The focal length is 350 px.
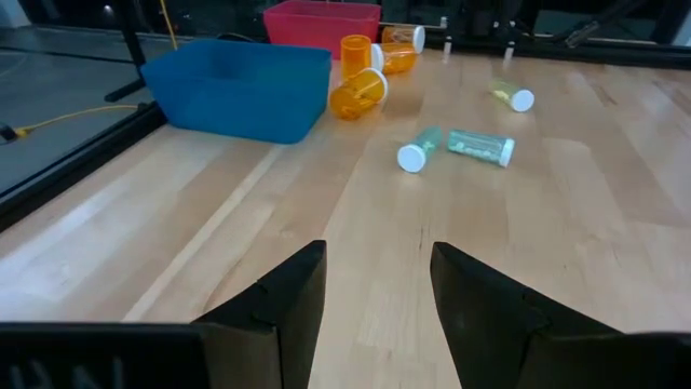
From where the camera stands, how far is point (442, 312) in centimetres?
9.5

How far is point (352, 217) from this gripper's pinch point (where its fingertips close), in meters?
0.18

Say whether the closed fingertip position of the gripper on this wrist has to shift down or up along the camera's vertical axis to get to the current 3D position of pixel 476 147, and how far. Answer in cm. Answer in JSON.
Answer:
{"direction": "up", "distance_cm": 7.0}

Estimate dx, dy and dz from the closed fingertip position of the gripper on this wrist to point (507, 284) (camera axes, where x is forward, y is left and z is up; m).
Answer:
(-0.034, -0.024, 0.000)

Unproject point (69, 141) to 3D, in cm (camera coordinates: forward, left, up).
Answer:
(211.4, 170.6, 34.8)

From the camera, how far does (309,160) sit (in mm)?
356

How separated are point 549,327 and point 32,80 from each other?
4038 mm

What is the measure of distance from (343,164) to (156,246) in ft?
0.59

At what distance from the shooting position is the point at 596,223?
0.932 ft

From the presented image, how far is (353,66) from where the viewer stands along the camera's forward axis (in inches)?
17.98

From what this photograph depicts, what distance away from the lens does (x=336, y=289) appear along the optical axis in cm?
23.4

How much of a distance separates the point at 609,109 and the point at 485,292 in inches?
20.29

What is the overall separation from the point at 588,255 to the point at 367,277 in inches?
6.54

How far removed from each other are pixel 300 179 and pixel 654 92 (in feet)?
1.76

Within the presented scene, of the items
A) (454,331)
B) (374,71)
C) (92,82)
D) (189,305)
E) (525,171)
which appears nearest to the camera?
(454,331)

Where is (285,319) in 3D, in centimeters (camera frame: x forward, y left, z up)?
(6.3, 1.1, -2.2)

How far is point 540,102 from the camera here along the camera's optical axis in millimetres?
471

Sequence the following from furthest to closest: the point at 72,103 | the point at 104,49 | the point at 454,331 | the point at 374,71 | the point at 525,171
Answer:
the point at 104,49 > the point at 72,103 > the point at 374,71 > the point at 525,171 > the point at 454,331

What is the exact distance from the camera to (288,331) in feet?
0.21

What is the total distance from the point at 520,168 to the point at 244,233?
0.27 meters

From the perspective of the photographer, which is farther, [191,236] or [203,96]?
[203,96]

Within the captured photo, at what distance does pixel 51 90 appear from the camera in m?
2.74

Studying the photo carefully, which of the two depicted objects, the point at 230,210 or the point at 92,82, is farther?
the point at 92,82

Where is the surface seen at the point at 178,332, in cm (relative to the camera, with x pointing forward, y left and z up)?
(3.5, 1.7, -1.4)

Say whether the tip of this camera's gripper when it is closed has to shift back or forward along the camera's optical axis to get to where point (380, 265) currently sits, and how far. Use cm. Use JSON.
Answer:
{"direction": "forward", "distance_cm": 14.0}

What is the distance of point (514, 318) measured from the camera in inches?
2.44

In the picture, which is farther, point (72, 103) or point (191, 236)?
point (72, 103)
